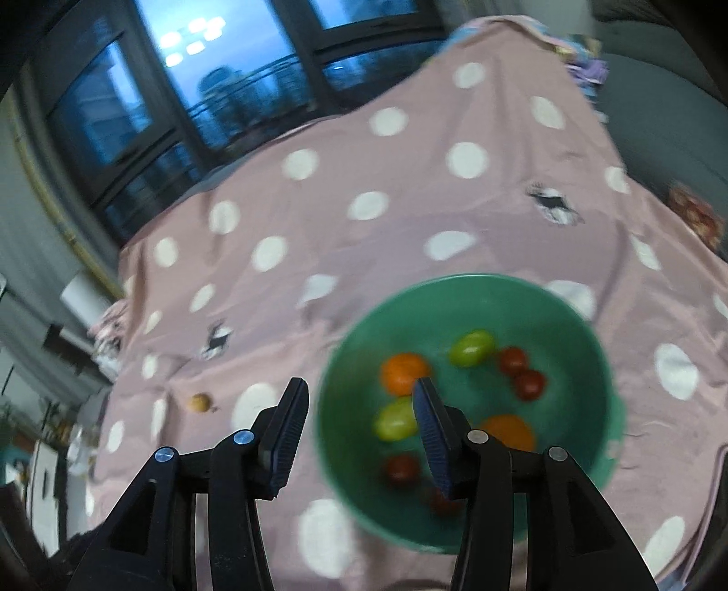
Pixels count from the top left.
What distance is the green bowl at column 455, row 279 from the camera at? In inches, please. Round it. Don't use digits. Nine inches.
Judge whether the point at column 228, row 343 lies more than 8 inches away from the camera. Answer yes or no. Yes.
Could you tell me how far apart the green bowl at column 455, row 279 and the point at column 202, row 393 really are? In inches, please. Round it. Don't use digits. Fourteen inches.
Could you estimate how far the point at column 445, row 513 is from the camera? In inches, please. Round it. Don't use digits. Six inches.
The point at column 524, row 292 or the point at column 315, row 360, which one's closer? The point at column 524, row 292.
